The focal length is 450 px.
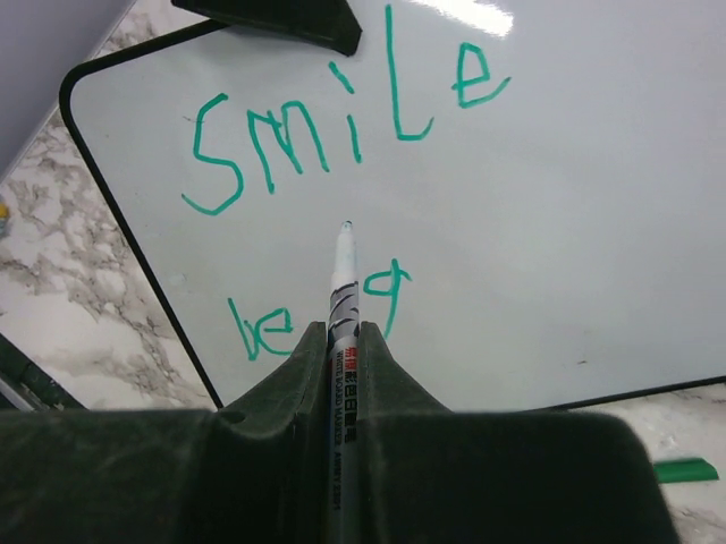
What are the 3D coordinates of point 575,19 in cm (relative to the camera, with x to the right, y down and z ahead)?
(10.5, -12.7, 21.9)

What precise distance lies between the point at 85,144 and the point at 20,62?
0.405 meters

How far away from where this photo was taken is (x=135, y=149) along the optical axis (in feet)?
0.841

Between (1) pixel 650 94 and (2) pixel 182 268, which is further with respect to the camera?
(2) pixel 182 268

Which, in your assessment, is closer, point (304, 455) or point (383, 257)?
point (304, 455)

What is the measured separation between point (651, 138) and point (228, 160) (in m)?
0.236

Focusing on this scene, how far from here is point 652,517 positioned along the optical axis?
3.1cm

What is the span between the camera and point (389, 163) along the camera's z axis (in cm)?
25.4

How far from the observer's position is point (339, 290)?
0.148 metres

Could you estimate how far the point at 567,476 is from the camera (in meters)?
0.032

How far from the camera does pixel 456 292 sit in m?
0.286

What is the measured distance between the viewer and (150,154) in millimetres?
257

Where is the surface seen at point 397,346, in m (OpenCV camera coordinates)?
(0.022, 0.049, 0.305)

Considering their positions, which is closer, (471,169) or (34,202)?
(471,169)

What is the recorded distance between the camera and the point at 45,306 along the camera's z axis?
466mm

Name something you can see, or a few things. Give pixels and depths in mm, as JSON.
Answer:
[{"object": "white marker", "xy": [344, 300], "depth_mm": 145}]

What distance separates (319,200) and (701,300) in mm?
249

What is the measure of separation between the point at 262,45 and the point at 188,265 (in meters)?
0.141
